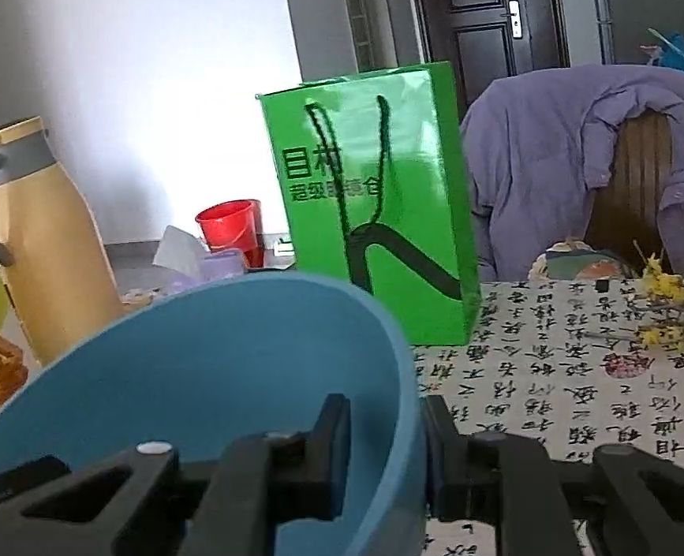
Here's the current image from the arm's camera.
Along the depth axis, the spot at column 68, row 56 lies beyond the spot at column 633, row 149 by 89.6 in.
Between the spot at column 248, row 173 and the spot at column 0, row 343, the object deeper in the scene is the spot at column 248, row 173.
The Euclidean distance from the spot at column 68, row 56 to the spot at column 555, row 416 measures 150.7 in.
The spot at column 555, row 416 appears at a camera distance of 18.6 in.
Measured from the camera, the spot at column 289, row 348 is 6.9 in away.
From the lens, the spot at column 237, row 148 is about 126.6 in away.
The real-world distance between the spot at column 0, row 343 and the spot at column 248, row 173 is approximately 107.2 in.
